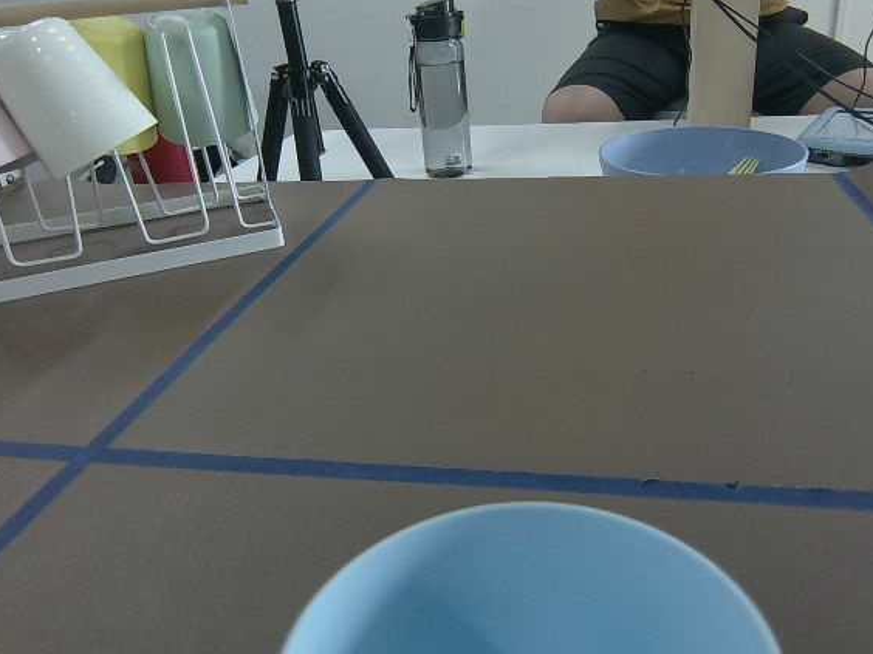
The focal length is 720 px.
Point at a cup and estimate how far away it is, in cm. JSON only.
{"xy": [71, 105], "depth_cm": 43.9}
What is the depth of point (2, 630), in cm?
23.0
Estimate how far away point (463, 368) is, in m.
0.356
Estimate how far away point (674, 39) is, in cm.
149.9
